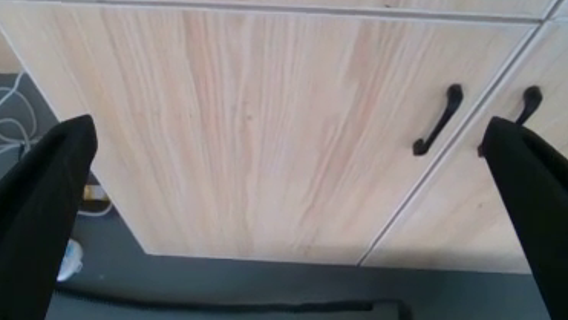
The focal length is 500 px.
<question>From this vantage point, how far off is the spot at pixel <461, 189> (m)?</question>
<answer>Approximately 0.694m.</answer>
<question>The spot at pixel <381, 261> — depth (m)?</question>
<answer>Approximately 1.022m.</answer>
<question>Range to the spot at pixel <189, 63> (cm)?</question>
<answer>Approximately 45.3cm.</answer>
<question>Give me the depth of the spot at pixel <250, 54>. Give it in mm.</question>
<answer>Approximately 441mm.</answer>
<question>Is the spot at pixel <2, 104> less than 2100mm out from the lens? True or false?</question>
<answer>True.</answer>
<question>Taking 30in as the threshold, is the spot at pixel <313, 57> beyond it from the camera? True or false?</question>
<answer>False.</answer>
